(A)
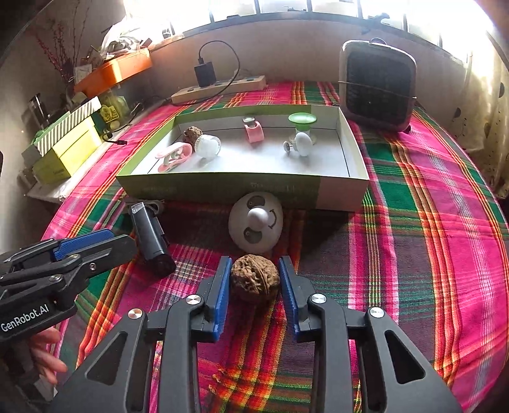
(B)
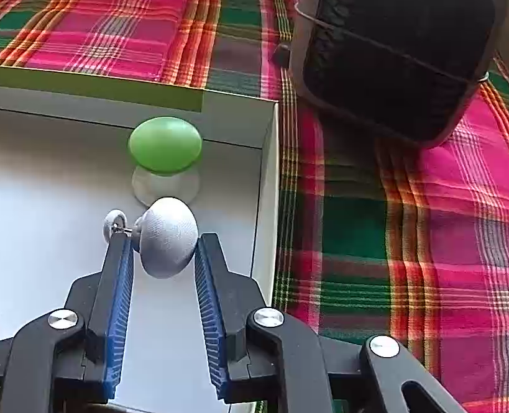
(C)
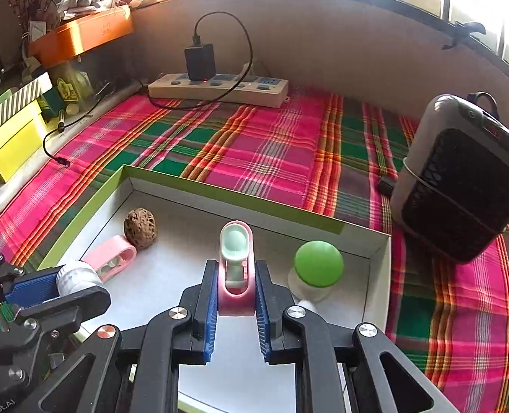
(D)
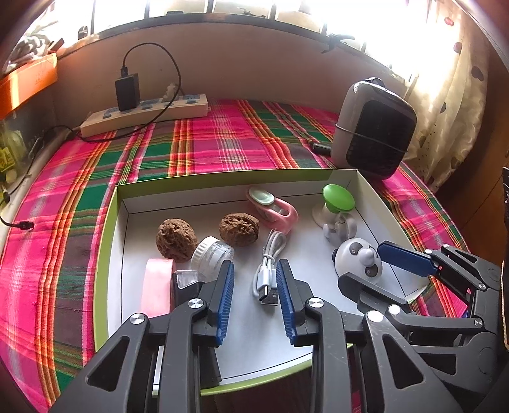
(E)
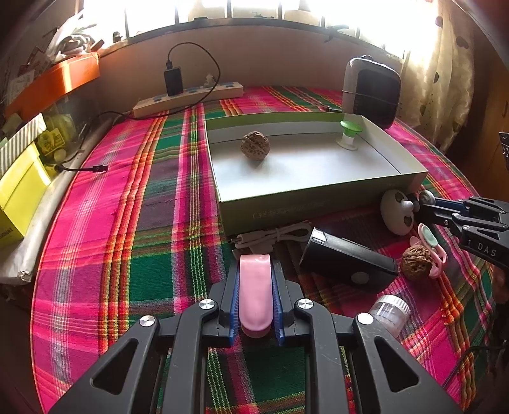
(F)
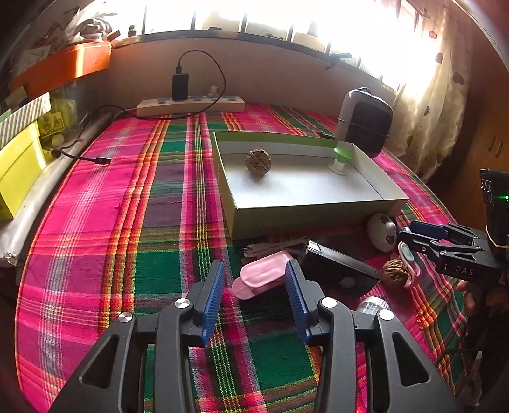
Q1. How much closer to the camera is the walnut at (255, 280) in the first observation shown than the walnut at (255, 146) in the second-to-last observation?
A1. 3.6 in

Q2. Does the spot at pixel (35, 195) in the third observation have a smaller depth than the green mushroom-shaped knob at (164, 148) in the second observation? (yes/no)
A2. no

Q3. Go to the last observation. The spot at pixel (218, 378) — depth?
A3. 3.5 in

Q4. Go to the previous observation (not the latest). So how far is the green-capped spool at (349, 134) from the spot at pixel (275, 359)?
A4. 10.4 in

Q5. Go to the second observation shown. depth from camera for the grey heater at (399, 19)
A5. 6.7 in

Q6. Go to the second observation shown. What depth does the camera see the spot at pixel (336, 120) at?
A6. 9.4 in

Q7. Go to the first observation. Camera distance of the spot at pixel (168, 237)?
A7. 6.3 in

